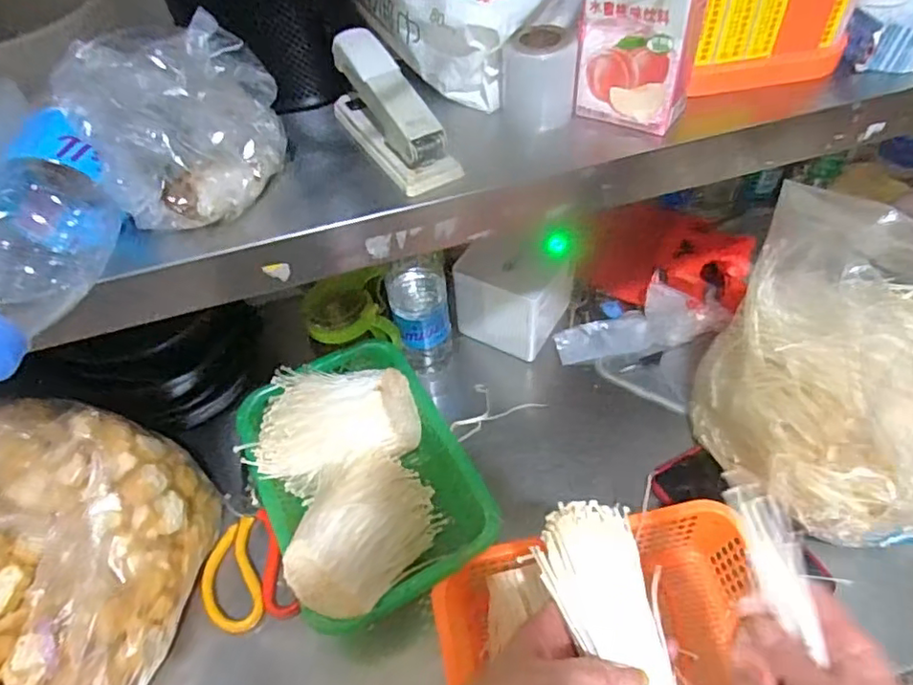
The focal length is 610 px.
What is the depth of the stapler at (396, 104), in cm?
39.0
